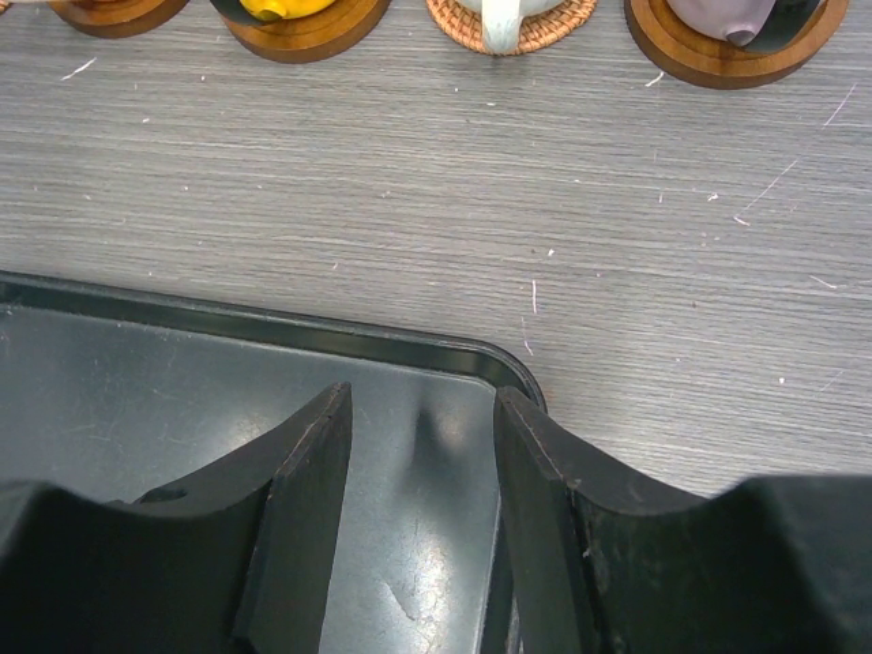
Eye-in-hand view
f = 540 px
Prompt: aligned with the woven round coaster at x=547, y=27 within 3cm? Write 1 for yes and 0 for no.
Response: 0

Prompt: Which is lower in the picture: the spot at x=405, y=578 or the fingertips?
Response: the spot at x=405, y=578

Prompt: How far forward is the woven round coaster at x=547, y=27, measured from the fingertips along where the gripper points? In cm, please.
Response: approximately 23.2cm

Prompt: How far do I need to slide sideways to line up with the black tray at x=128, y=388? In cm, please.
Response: left: 15.9cm

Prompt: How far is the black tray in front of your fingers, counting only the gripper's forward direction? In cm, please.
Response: approximately 7.8cm

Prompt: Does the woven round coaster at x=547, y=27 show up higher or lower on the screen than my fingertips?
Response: higher

